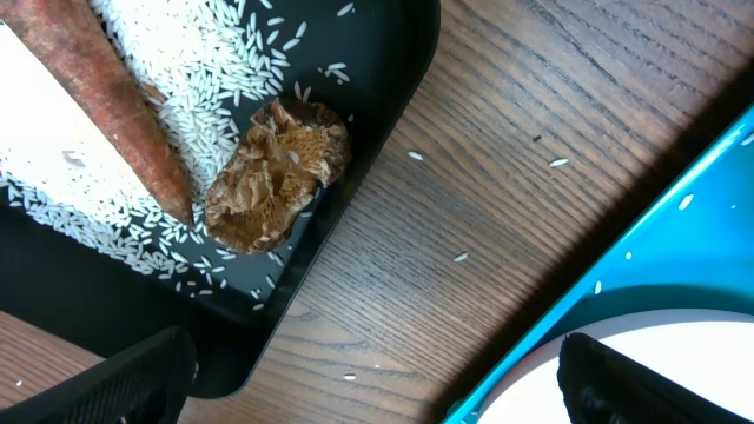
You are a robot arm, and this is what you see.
left or right: which way does the teal tray at pixel (676,264) go to reach the sausage at pixel (55,27)?
1: right
2: left
Answer: 2
I need the image direction: is the black tray at pixel (74,292) up or down from the sausage at pixel (55,27) in this shot?
1: down
2: up
Answer: 1
Imagine someone sliding the black tray at pixel (74,292) over to the teal tray at pixel (676,264). Right or left, in the image?
1: right
2: left
Answer: 1
In the wrist camera image, which vertical direction is the teal tray at pixel (676,264) from the sausage at pixel (55,27)? Pick down or up.
1: up
2: down
Answer: 2
